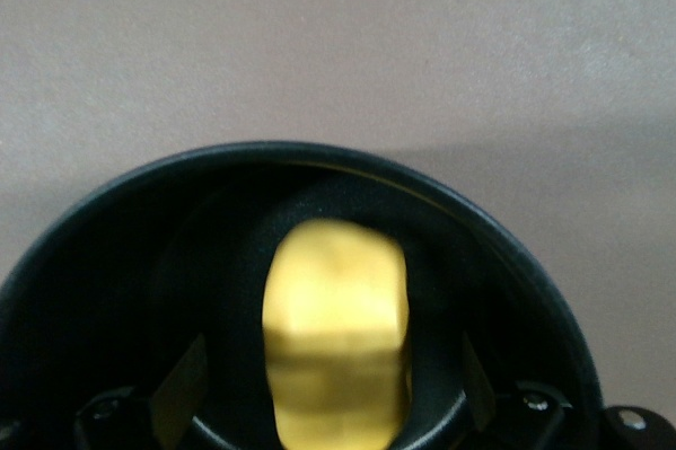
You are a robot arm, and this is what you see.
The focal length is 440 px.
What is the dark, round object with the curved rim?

It appears to be a black cooking pot or pan.

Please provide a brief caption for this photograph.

A smooth yellow object rests inside a black pot.

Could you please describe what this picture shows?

The picture shows a close view from above of a rounded yellow object, resembling a potato, inside a black pot on a plain greyish-brown surface, with parts of a dark gripper visible along the lower edge.

